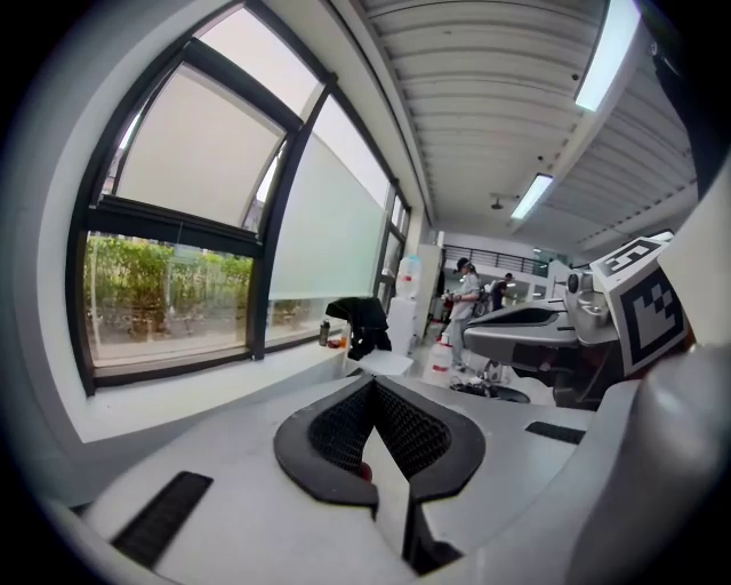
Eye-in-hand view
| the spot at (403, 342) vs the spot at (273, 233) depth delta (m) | 1.0 |
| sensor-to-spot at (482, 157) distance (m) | 1.6 |
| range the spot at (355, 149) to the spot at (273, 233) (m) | 1.3 |
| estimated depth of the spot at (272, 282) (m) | 1.0 |
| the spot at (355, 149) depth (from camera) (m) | 1.5 |
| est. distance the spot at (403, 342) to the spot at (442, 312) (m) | 1.9 |
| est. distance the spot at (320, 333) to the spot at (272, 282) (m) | 0.6 |
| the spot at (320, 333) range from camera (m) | 1.4 |
